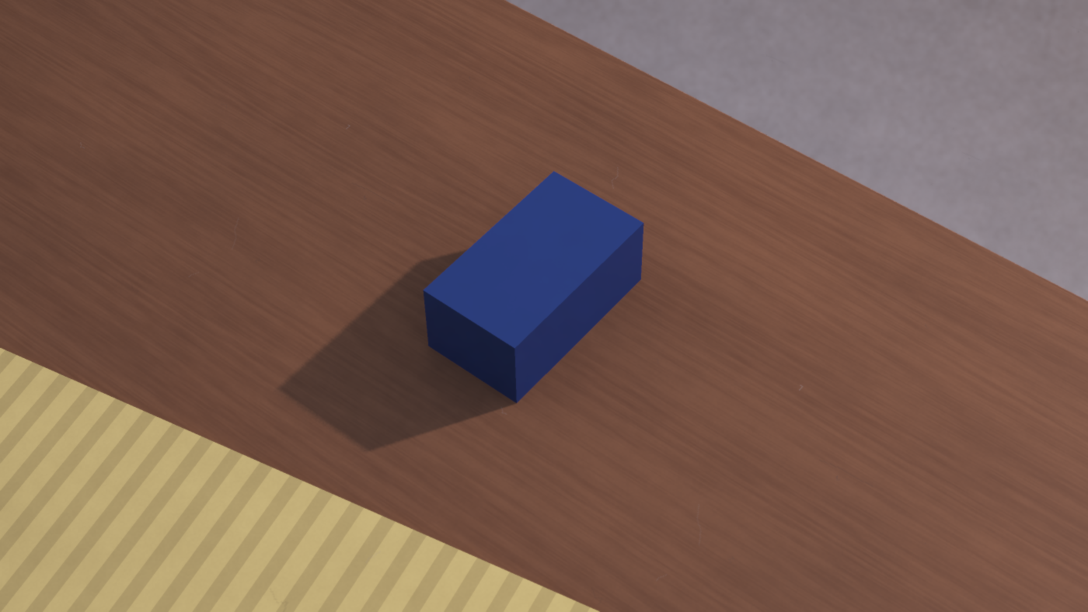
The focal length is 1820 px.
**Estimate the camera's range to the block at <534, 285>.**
50.8 cm

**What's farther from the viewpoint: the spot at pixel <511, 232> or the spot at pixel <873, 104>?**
the spot at pixel <873, 104>

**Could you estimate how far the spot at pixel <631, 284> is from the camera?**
53.8 cm

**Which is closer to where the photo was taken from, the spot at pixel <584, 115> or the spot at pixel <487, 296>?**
the spot at pixel <487, 296>

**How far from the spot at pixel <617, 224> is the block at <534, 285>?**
3.3 cm

